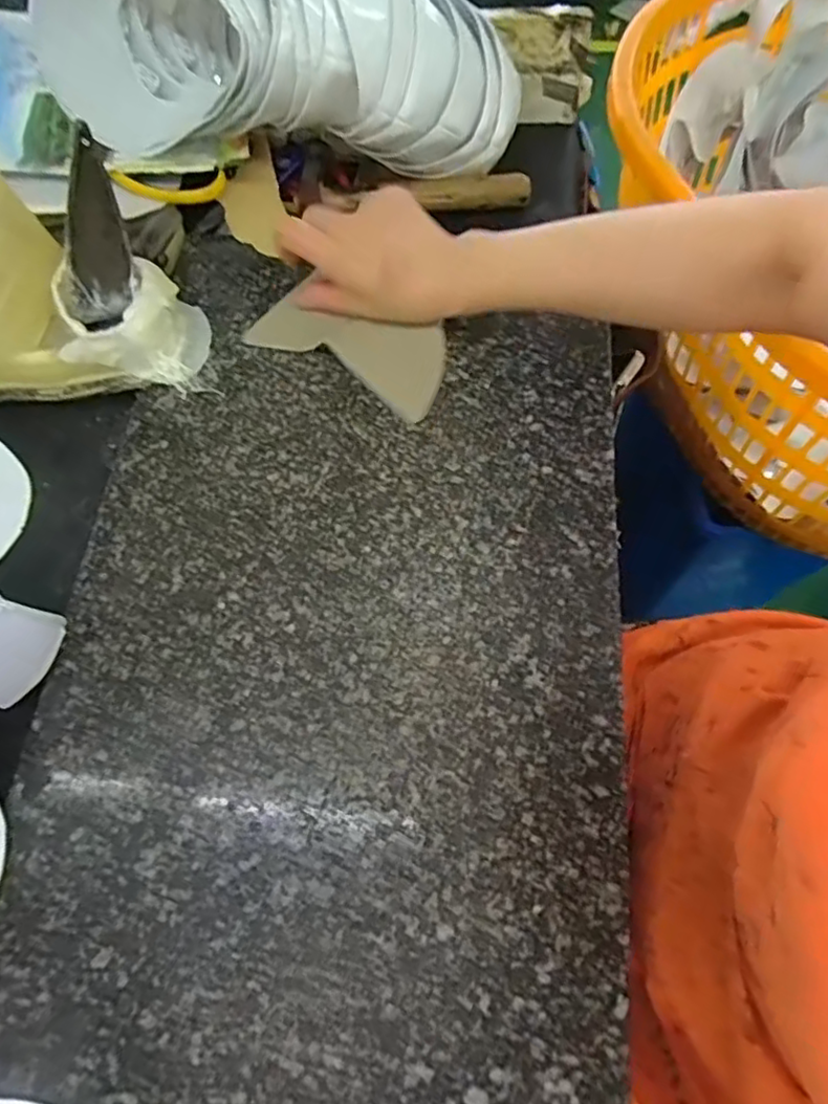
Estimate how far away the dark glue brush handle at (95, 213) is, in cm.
43.3
